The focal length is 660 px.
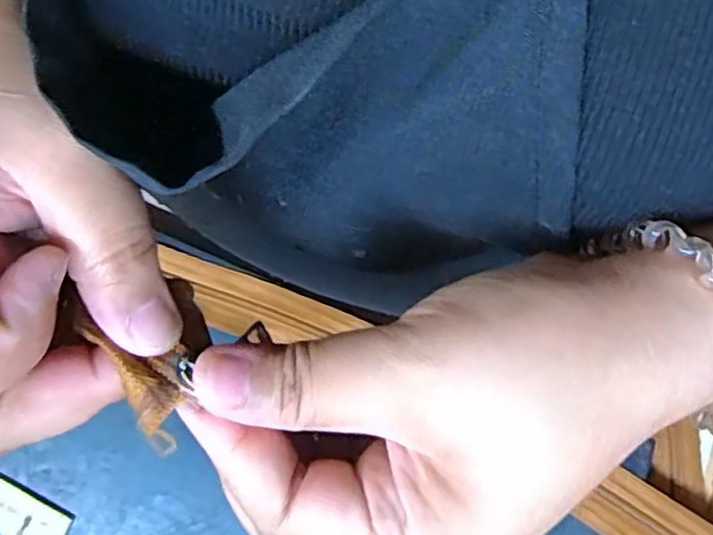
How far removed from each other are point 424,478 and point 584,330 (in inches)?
2.05

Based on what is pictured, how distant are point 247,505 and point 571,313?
9.4 centimetres

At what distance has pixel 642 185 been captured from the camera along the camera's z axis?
0.572 feet

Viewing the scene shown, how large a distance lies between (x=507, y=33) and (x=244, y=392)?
109 mm

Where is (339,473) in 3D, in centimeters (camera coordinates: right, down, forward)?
(-0.5, 5.0, 17.8)

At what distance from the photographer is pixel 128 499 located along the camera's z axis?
341mm

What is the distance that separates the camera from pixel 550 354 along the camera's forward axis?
0.531 ft

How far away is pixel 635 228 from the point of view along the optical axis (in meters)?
0.187

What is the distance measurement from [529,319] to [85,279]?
0.111 m

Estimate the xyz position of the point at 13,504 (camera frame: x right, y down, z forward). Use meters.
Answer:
(-0.166, 0.111, 0.337)

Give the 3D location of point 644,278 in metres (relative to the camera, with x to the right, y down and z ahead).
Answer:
(0.072, 0.001, 0.173)

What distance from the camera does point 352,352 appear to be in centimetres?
17.2

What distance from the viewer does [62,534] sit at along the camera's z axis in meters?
0.338

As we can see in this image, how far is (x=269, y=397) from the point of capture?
175mm

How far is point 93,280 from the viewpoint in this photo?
0.554ft

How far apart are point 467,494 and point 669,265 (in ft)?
0.251

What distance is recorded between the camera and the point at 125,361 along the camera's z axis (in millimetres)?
174
